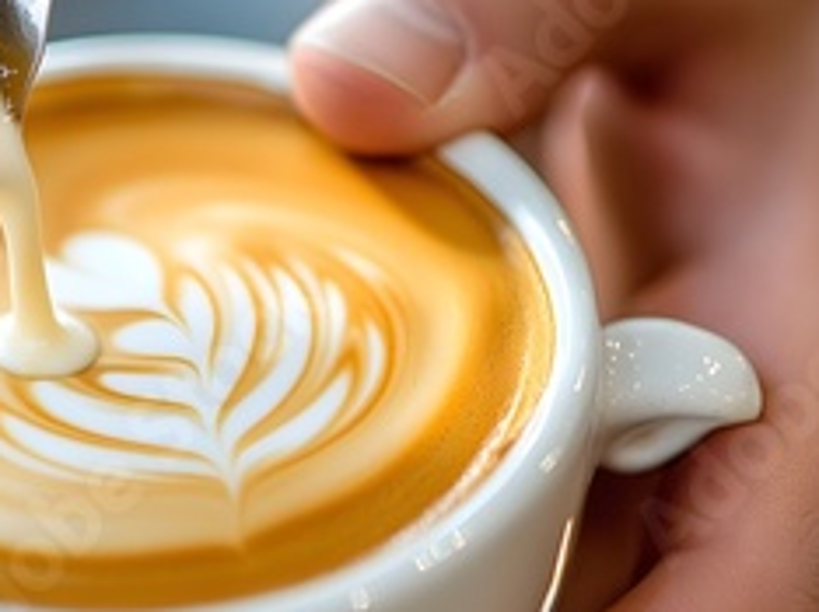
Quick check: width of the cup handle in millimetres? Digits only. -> 15
